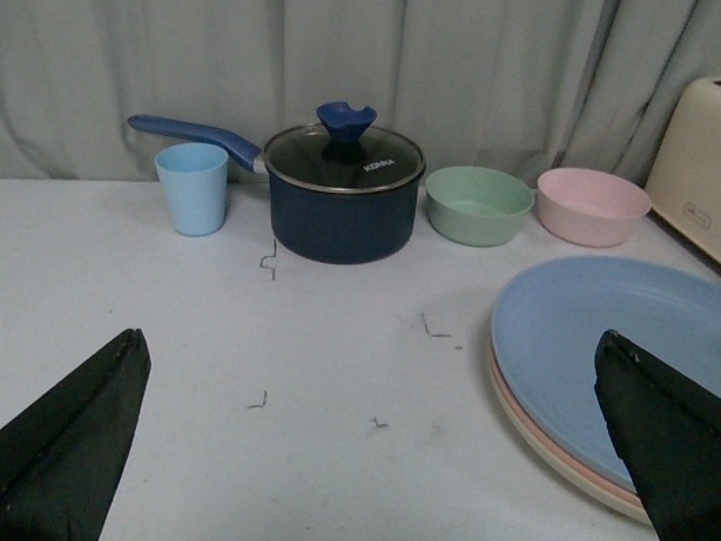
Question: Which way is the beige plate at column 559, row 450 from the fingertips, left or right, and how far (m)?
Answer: 0.147 m to the right

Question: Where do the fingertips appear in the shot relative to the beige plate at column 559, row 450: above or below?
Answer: above

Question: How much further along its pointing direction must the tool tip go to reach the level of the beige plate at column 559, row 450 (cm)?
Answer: 14.5 cm

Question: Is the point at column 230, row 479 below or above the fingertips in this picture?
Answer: below

